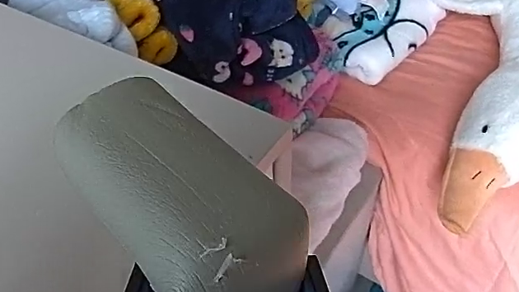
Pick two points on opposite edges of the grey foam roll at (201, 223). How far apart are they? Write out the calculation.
Real size ≈ 3.3 cm
Opposite edges: (136, 263), (273, 181)
Size in pixels = √((273 - 136)² + (263 - 181)²) = 160 px
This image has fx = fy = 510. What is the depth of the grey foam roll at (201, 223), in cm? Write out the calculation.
Depth = focal length × real size / size in pixels = 510 × 3.3 / 160 = 10.5 cm
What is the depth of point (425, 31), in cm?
79.9
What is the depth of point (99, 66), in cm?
41.1
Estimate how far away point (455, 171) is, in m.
0.613
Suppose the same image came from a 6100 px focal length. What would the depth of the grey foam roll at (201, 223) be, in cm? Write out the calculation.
Depth = focal length × real size / size in pixels = 6100 × 3.3 / 160 = 125.8 cm
